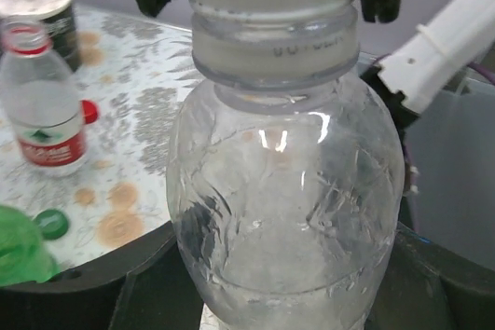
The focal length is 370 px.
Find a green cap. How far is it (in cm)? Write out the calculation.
Position in the image: (52, 222)
Opposite edges: (45, 210), (60, 236)
Apparent span = √((60 - 45)² + (236 - 210)²) = 30 px
Real span ≈ 3.0 cm
Distance from the camera = focal length × real span / apparent span = 370 × 3.0 / 30 = 37.0 cm
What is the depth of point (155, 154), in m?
0.46
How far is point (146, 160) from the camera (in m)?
0.45
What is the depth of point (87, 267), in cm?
8.2
